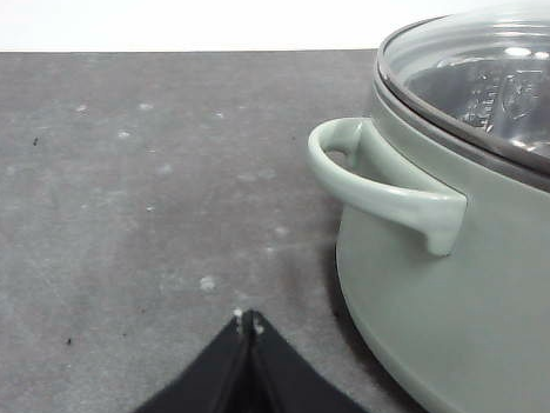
In this picture, how far from the camera is the surface at (221, 8)? No need to be exact. Answer: 0.72 m
The surface at (66, 151) and the surface at (445, 208): which one is nearer to the camera? Answer: The surface at (445, 208)
Which is nearer to the camera, would you say: the surface at (236, 142) or the surface at (279, 370)? Answer: The surface at (279, 370)
